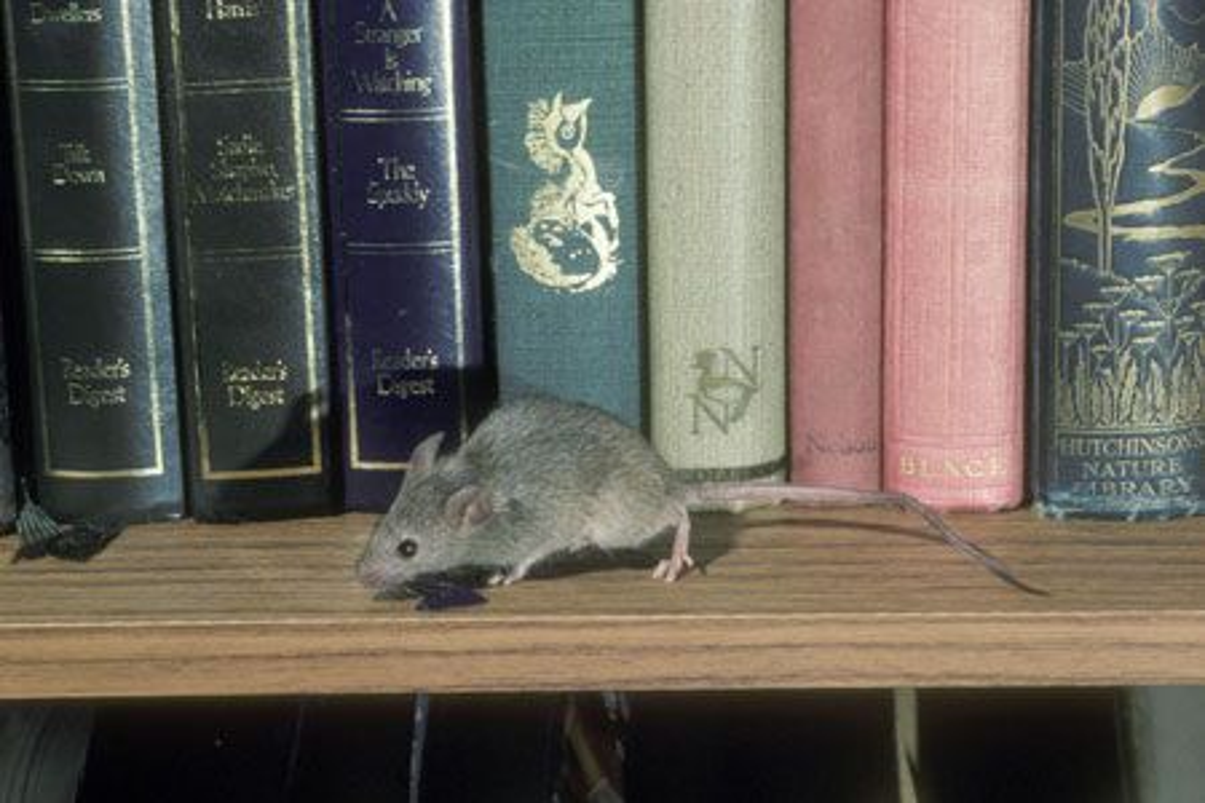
If you measured the mouse @ column 566, row 499 with a tape, what would you get along its longest side?
150 millimetres.
open gripper how much for the mouse @ column 566, row 499?
34 millimetres.
Work out how far the mouse @ column 566, row 499 is from the camera's viewpoint.
736 millimetres.
